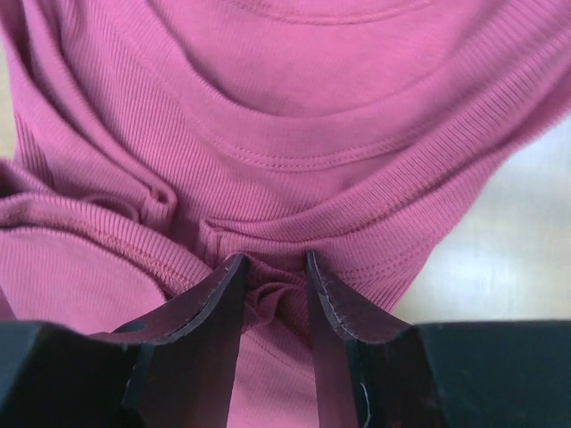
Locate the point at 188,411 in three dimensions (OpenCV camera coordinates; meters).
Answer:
(-0.020, 0.039, 0.070)

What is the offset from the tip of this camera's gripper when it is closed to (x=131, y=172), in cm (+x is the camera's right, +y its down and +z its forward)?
(-6.3, -3.8, 0.5)

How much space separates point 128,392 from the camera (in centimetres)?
4.9

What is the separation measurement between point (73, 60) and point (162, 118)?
0.050 m

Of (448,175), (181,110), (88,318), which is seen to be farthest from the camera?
(88,318)

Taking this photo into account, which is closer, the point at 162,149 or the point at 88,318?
the point at 162,149

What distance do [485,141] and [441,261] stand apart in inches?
1.94

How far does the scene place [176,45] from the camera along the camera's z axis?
0.139 meters

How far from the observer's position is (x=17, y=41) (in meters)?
0.153

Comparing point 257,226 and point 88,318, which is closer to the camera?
point 257,226

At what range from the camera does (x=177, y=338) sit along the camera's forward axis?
0.205 ft

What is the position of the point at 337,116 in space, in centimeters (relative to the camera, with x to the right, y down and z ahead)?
(1.9, -3.7, 13.2)

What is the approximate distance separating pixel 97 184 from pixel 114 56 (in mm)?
55

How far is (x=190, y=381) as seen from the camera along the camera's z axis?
0.219 feet

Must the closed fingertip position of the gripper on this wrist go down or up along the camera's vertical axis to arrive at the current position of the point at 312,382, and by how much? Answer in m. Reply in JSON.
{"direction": "down", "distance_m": 0.051}

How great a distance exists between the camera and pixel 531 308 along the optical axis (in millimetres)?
139

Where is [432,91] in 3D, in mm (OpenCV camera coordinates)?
(52, -45, 124)

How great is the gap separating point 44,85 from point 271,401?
0.571 feet

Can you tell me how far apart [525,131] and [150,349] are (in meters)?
0.131

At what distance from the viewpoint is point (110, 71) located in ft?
0.488

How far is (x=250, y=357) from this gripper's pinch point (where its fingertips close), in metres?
0.042

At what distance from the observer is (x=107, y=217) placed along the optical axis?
0.147 m

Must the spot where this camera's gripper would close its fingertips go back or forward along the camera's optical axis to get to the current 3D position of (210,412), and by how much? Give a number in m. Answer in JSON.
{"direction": "back", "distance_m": 0.067}

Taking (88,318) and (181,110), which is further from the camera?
(88,318)

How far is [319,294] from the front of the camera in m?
0.098

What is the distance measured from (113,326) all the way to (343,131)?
13.9cm

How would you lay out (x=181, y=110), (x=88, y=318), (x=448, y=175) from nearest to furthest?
(x=448, y=175) → (x=181, y=110) → (x=88, y=318)
